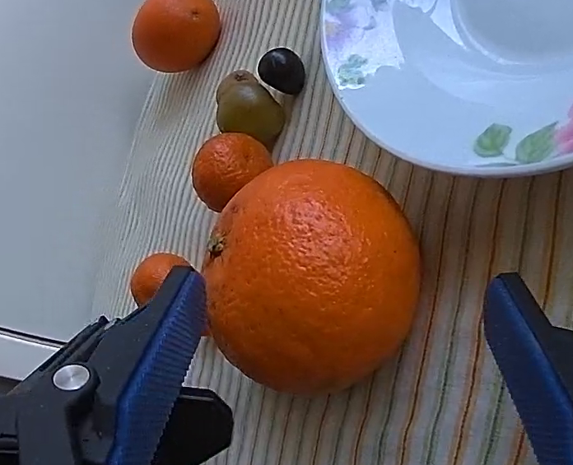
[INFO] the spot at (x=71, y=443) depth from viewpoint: 7 cm.
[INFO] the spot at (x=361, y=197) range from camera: 14 cm.
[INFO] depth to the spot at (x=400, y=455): 15 cm.
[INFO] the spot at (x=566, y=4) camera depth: 13 cm.
